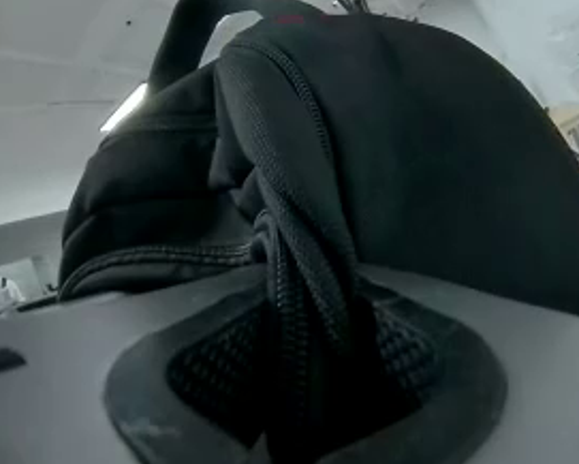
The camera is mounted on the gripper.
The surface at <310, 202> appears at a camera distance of 0.11 metres.
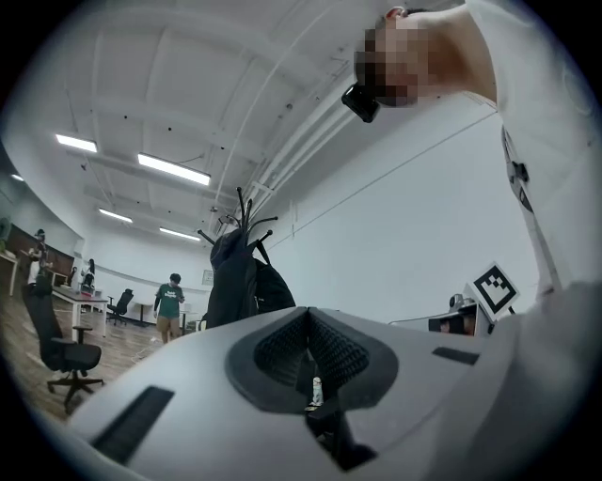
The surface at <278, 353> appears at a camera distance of 0.07 metres.
